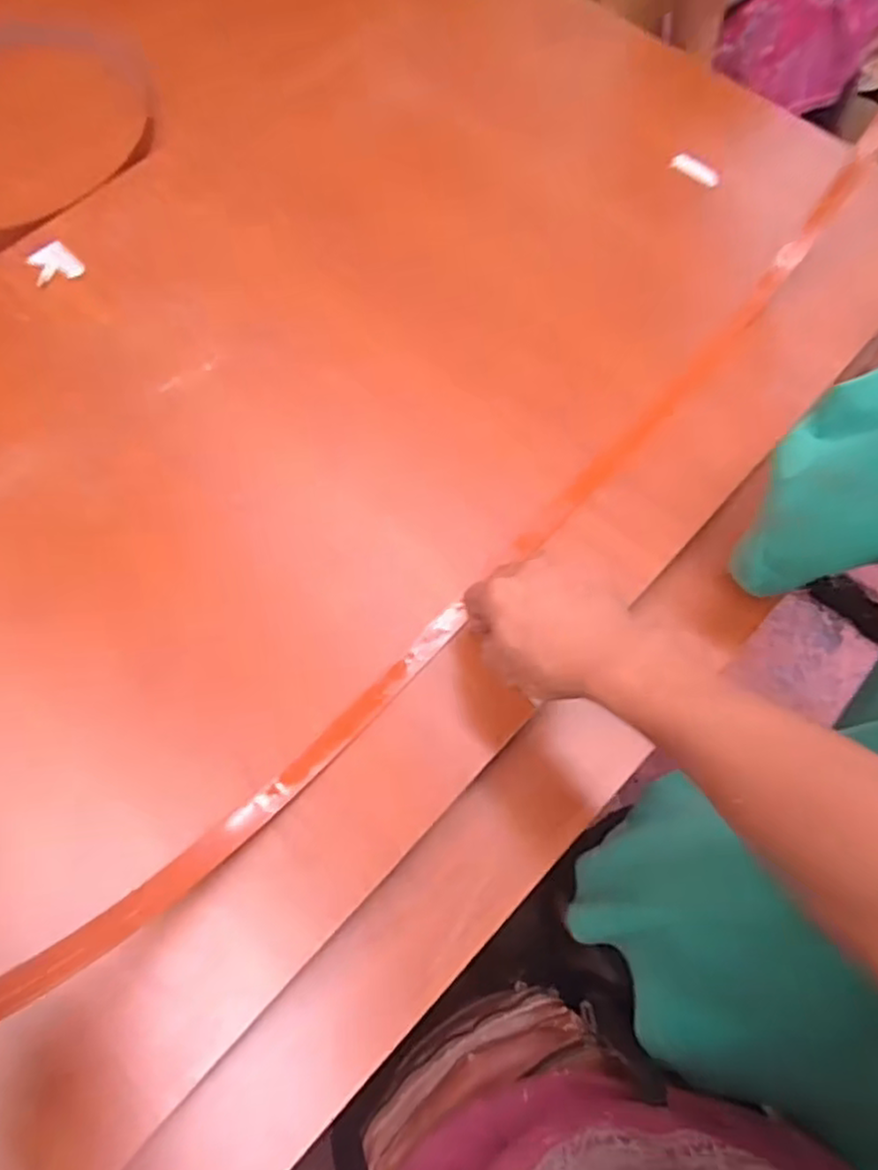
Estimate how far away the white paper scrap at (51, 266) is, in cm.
65.1
